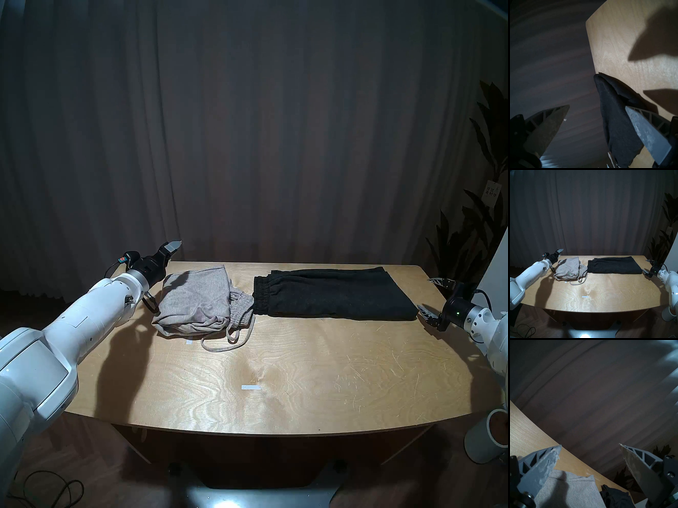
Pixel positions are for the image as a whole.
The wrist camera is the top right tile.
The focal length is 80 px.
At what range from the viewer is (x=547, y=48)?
685mm

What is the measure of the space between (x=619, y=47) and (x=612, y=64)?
0.166 ft

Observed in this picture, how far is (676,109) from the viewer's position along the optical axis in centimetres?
7.3

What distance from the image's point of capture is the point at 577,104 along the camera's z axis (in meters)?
1.015

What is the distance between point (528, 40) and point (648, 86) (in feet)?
2.920

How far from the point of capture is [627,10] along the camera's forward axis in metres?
0.092

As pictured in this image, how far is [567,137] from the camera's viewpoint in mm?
1202

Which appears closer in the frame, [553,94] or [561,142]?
[553,94]

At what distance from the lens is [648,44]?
0.087 meters

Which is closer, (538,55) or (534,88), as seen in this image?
(538,55)

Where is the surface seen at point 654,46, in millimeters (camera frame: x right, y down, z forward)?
(67, -41, 79)

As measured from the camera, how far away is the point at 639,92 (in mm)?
130

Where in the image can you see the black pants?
(613,111)

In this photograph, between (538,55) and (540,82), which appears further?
(540,82)

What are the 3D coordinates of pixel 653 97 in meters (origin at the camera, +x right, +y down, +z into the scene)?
(0.083, 0.019, 0.105)

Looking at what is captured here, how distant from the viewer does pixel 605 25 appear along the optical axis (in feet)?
0.518

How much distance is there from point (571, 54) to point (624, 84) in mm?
708

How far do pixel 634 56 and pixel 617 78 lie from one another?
8.0cm
